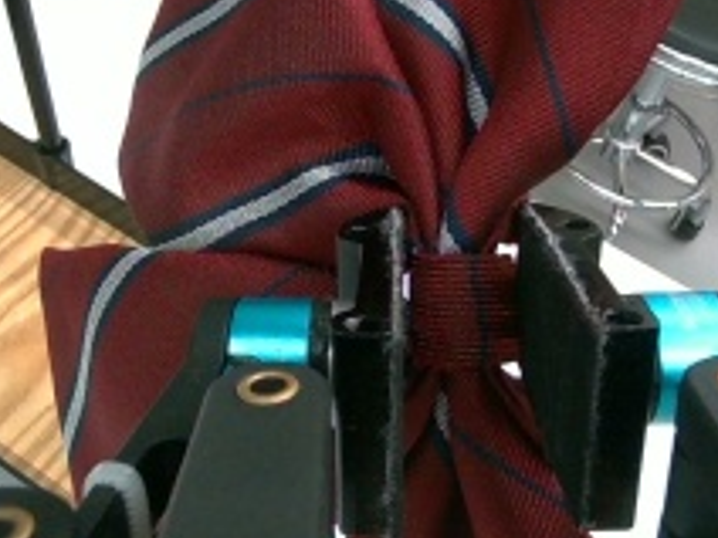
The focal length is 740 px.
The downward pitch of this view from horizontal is 52°.
